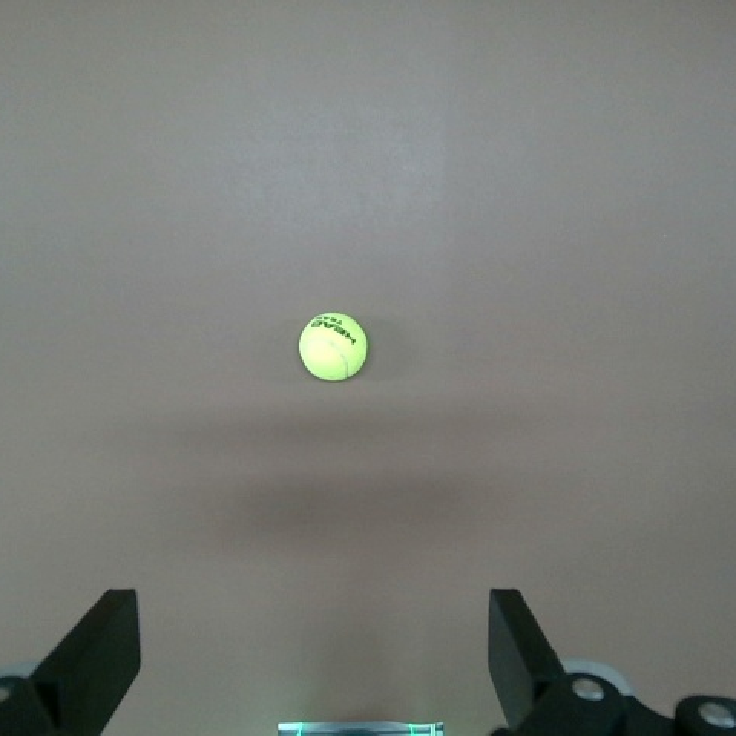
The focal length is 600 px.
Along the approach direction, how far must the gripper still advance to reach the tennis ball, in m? 0.402
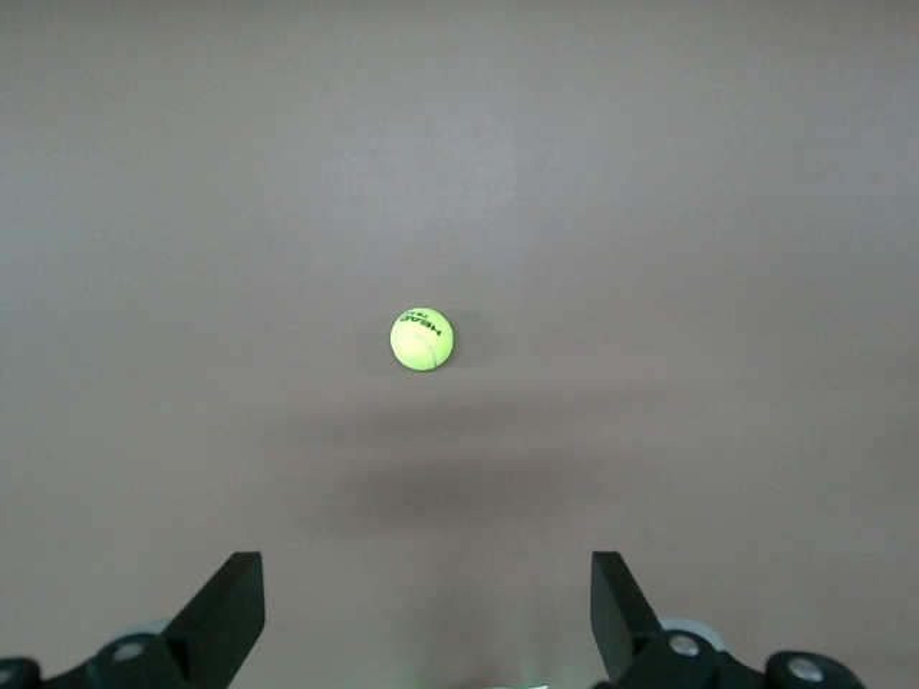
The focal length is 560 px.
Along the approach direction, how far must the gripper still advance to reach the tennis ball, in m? 0.412
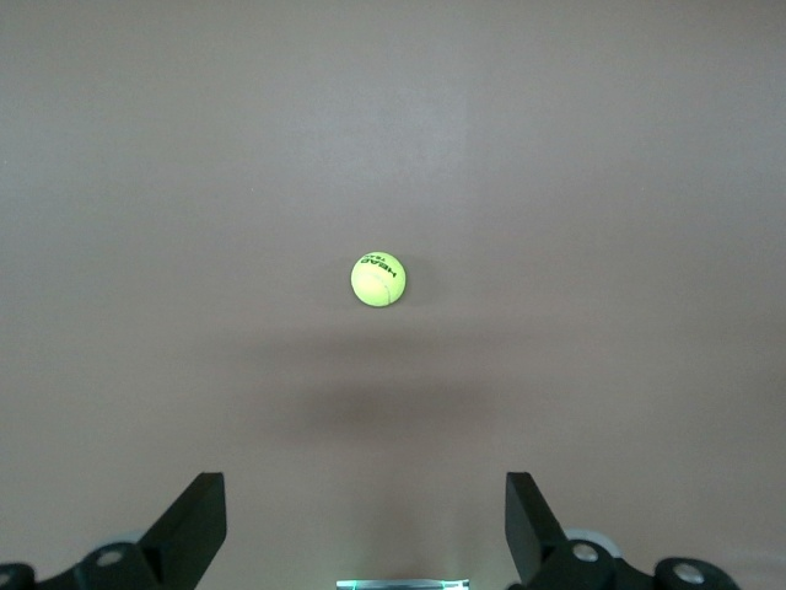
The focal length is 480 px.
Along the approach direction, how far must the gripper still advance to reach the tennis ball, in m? 0.403
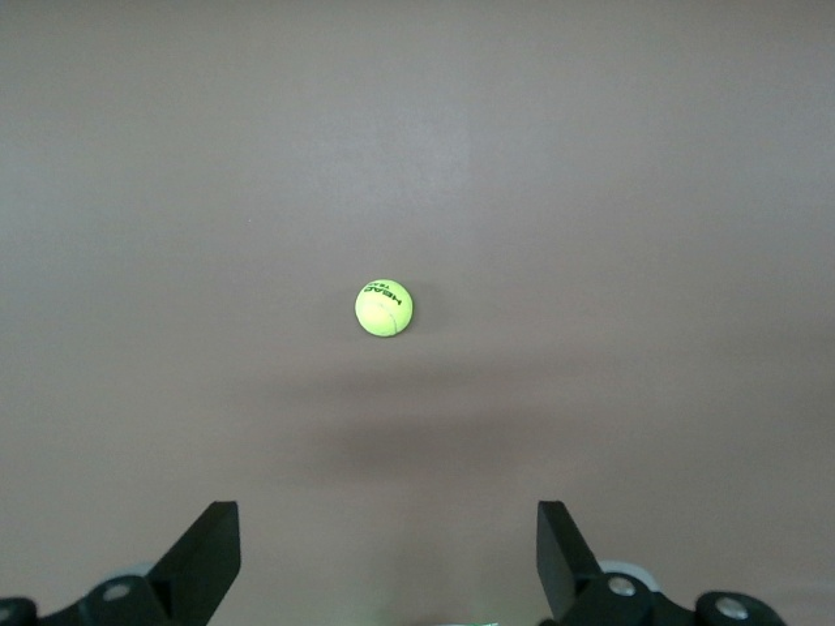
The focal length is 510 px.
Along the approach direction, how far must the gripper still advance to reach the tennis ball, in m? 0.412
